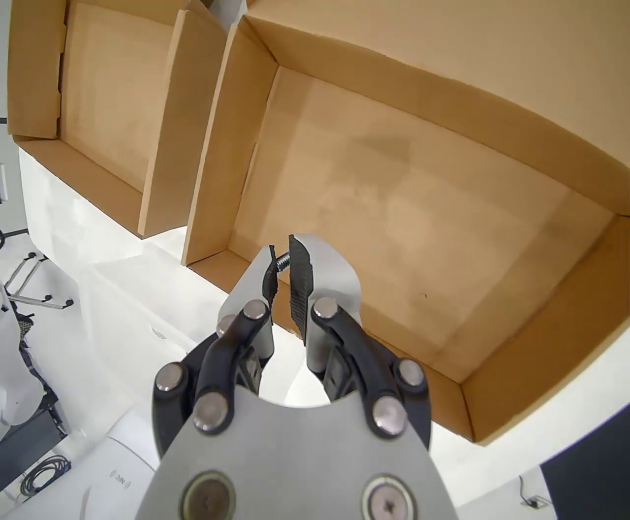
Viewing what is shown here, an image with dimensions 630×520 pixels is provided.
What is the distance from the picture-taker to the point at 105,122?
312 millimetres

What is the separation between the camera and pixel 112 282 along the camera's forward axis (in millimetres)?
329

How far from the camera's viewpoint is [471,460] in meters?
0.27

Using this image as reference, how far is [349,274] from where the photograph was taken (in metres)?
0.10

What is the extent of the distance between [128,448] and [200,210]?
1.493ft

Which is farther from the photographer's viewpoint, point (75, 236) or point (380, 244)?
point (75, 236)

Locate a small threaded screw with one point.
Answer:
(282,261)

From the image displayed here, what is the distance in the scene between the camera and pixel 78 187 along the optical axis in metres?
0.28

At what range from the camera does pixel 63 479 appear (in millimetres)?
344

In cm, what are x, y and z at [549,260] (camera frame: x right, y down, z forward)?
(20.2, 0.6, 17.5)

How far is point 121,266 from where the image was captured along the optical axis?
0.35 metres

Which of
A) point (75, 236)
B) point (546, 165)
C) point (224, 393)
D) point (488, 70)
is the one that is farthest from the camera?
point (75, 236)

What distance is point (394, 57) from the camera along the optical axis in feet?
0.42

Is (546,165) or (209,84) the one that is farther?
(209,84)

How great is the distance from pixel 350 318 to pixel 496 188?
7.18 inches

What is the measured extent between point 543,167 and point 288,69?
22.0 centimetres

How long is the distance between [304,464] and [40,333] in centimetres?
410.0

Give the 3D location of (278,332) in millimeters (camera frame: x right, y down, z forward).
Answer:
(-33, 106, 318)
